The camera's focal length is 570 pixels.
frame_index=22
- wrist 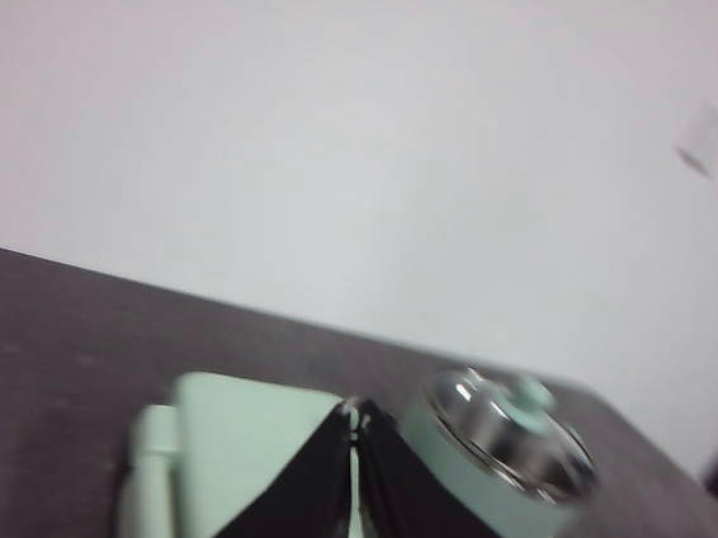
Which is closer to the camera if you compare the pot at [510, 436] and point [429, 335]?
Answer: pot at [510, 436]
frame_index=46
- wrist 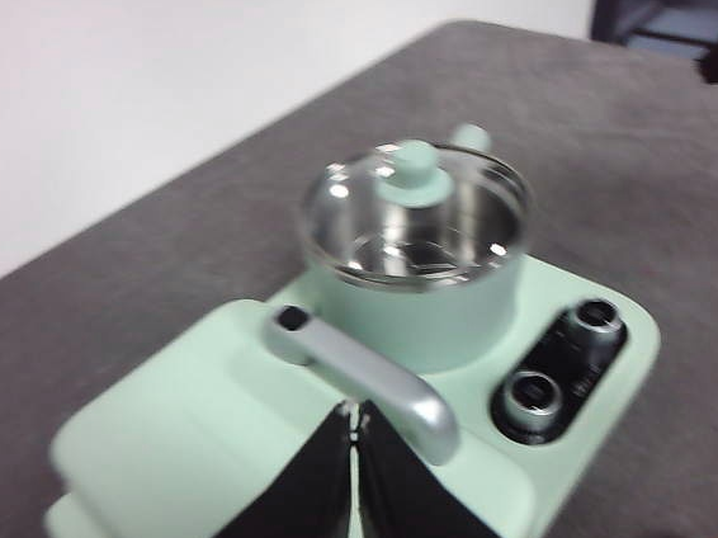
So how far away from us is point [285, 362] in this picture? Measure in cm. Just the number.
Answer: 37.9
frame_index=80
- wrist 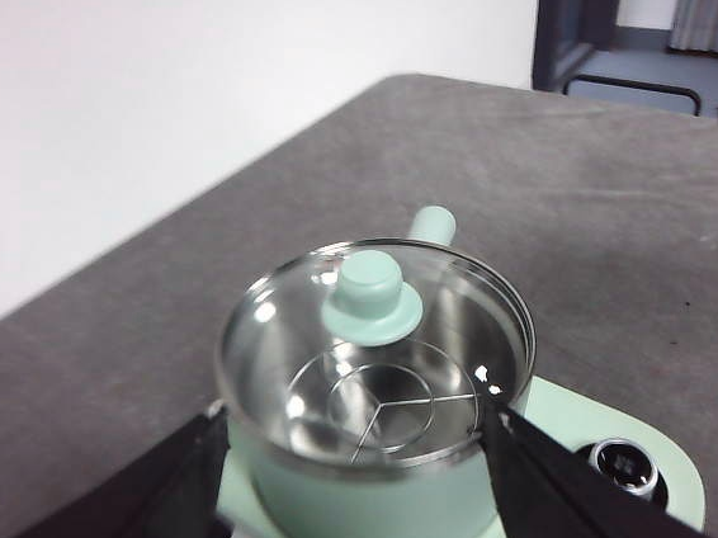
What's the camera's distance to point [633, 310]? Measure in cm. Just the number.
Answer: 49.3
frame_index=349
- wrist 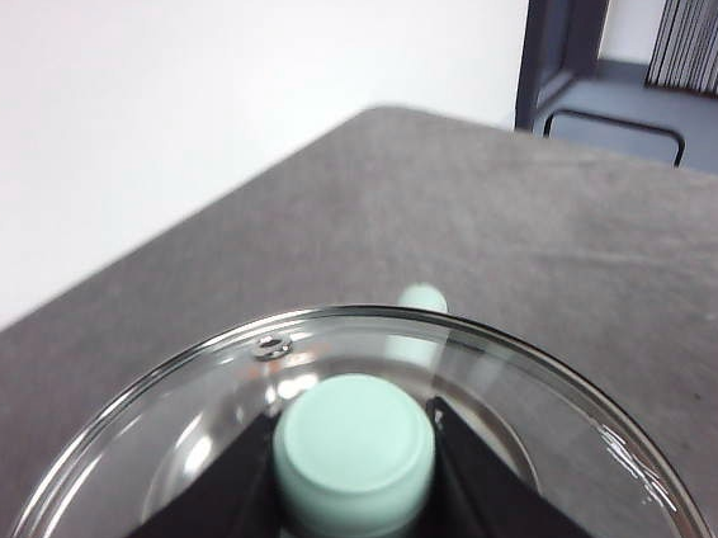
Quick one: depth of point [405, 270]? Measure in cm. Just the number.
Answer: 57.7
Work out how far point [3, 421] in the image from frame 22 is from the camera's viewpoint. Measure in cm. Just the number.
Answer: 43.7
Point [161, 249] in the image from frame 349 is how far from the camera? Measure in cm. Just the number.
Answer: 62.1
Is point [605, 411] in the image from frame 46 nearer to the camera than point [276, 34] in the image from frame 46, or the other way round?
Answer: point [605, 411] in the image from frame 46
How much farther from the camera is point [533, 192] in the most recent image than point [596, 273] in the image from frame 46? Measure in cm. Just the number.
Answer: 15.7
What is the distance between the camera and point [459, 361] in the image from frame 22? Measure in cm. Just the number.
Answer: 97.9
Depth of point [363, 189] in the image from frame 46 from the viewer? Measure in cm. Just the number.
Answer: 44.8
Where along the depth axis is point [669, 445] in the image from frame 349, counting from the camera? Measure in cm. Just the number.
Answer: 40.5
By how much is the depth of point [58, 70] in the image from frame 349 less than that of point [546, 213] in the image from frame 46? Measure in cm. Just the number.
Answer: 10.5
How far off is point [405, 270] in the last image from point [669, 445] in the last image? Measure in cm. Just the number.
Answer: 27.1
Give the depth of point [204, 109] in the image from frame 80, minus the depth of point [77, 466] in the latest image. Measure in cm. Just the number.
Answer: 53.7
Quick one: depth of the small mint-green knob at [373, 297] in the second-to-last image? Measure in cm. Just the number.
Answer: 26.3
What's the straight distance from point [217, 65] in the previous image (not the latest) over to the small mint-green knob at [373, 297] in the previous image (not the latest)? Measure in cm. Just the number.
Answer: 52.1
